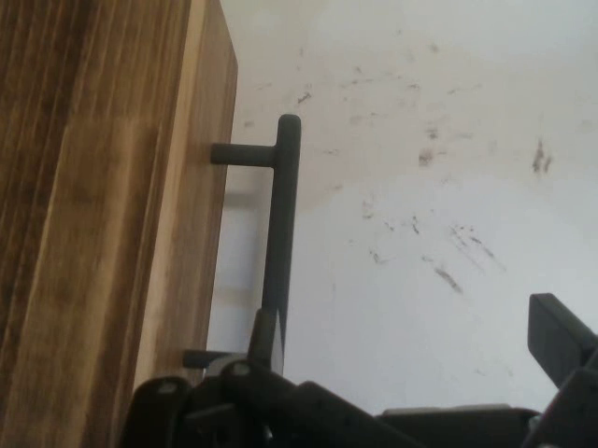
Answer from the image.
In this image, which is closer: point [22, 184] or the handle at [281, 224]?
Point [22, 184].

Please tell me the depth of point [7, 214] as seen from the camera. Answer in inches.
10.8 inches.

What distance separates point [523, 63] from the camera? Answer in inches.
17.2 inches.

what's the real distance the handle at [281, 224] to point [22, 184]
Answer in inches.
5.5 inches.

